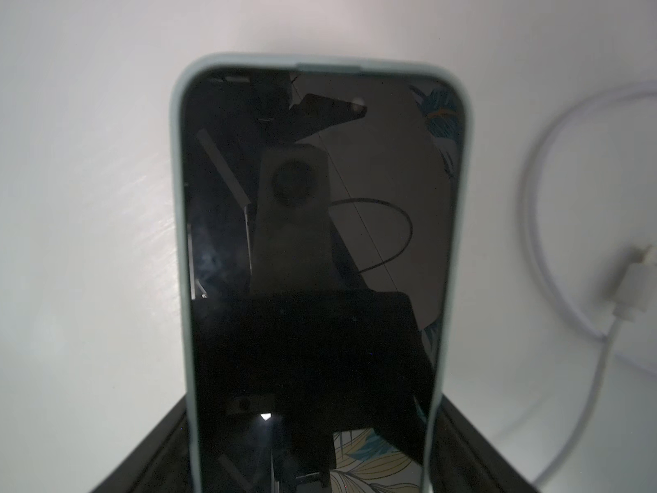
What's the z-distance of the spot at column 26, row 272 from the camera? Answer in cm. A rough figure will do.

10 centimetres.

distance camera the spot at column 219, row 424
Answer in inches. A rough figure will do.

3 inches.

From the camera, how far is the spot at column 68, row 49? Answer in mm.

89 millimetres.

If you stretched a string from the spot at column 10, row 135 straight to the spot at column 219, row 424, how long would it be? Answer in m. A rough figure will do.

0.12 metres.

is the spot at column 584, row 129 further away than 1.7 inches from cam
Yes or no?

Yes.

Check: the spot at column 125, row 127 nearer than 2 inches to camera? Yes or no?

No.

